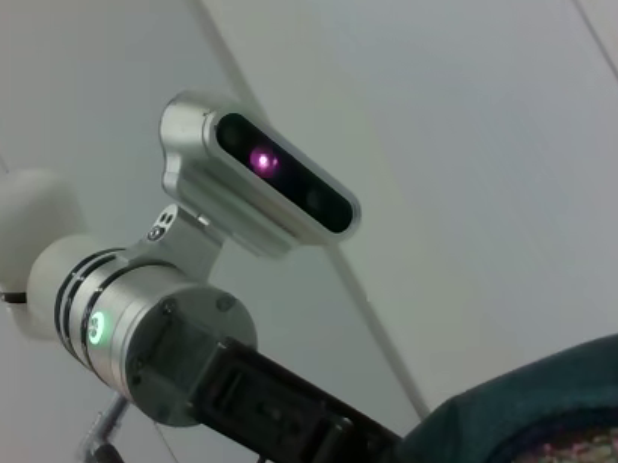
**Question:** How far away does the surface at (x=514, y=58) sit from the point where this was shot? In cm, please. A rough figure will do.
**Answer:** Depth: 71 cm.

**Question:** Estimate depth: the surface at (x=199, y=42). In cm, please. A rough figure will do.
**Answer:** The surface at (x=199, y=42) sits about 145 cm away.

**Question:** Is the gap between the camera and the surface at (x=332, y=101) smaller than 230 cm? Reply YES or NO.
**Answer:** YES.

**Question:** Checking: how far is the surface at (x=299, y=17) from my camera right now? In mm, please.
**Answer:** About 1051 mm from the camera.

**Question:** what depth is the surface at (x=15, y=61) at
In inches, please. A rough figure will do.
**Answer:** 56 in from the camera.

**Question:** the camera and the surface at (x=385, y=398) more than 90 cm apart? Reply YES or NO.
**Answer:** YES.

